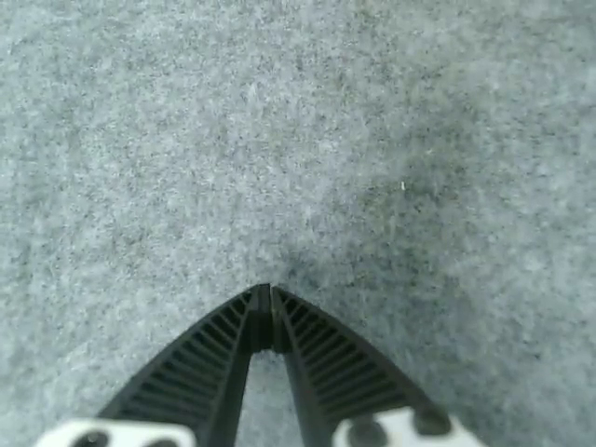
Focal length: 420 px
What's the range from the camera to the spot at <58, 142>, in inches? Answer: 7.0
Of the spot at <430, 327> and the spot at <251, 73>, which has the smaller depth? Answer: spot at <430, 327>
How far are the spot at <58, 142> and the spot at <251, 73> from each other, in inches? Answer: 3.4
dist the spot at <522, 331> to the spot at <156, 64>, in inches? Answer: 7.1
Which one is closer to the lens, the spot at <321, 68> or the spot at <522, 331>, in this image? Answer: spot at <522, 331>
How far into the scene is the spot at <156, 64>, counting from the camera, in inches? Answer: 7.3
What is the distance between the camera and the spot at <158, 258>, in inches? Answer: 6.4
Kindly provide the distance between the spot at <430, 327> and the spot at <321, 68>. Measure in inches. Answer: 4.5
